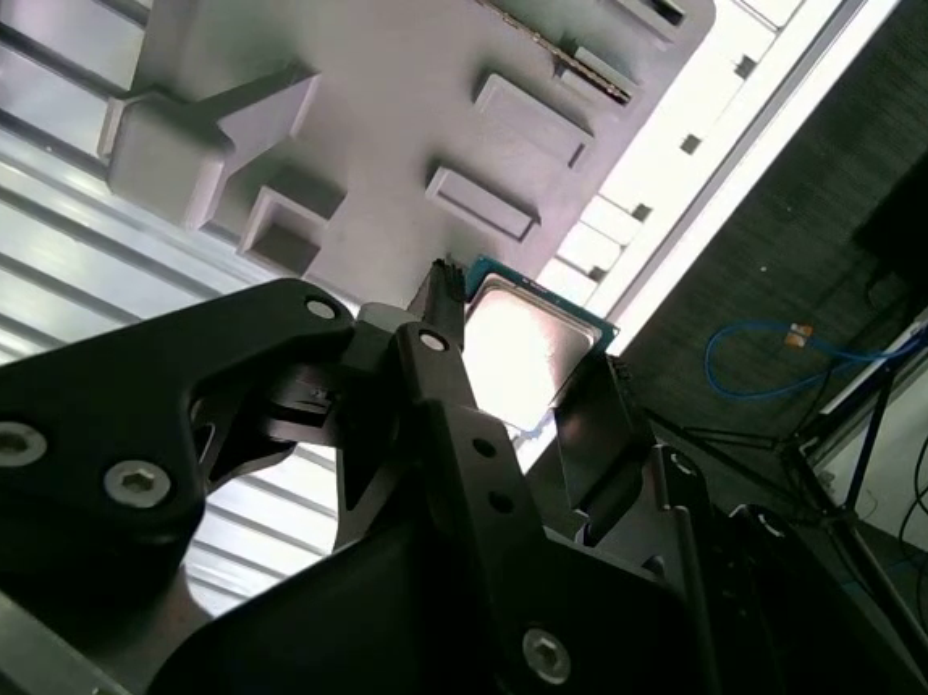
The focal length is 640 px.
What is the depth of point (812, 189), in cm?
115.9
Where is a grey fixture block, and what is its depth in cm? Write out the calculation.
Position in the image: (503, 101)
Endpoints: (482, 89), (583, 151)
Apparent size = sqrt((583 - 482)**2 + (151 - 89)**2) = 119 px
Actual size ~ 5.5 cm
Depth = focal length * actual size / apparent size = 640 * 5.5 / 119 = 29.6 cm
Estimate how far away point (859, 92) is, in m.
1.067
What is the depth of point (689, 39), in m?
0.284
